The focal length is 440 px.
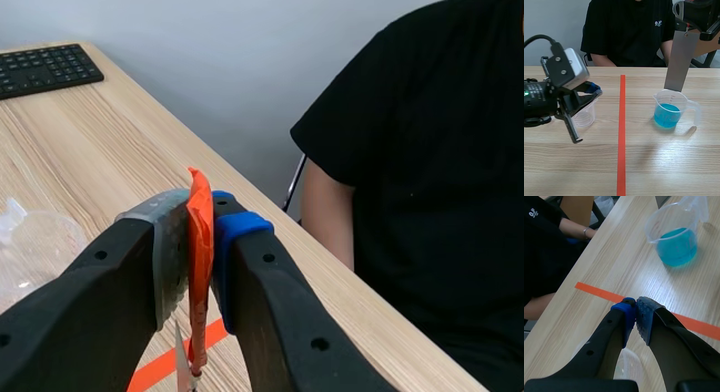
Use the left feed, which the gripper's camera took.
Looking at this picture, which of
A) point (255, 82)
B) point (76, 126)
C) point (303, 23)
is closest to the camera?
point (76, 126)

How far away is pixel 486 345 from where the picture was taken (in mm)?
656

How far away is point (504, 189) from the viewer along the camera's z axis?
571mm

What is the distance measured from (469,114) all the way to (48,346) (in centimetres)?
58.9

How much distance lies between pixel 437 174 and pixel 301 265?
0.23 metres

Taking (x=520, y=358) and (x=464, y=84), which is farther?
(x=520, y=358)

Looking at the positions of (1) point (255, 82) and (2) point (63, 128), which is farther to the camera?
(1) point (255, 82)

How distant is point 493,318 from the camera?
658mm

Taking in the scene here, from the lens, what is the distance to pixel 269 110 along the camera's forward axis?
3.080 feet

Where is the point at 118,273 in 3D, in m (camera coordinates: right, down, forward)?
(-0.028, 0.015, 0.084)

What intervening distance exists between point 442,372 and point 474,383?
0.111 ft

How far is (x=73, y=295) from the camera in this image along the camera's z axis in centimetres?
7.1

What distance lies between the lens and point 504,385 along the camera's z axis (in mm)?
637

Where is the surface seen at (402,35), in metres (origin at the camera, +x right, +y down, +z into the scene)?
(0.188, -0.215, 0.589)

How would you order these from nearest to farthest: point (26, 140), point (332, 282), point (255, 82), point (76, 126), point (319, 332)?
1. point (319, 332)
2. point (332, 282)
3. point (26, 140)
4. point (76, 126)
5. point (255, 82)

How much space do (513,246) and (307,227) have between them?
0.29m

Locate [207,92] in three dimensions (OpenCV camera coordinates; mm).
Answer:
(-116, -218, 909)

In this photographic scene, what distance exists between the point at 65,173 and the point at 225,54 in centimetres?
42.9

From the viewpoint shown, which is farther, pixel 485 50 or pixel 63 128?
pixel 63 128

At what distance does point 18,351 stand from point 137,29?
857 mm

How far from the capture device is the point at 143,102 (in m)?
0.72

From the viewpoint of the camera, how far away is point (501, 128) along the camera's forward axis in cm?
54.8

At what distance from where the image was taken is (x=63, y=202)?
0.53 m
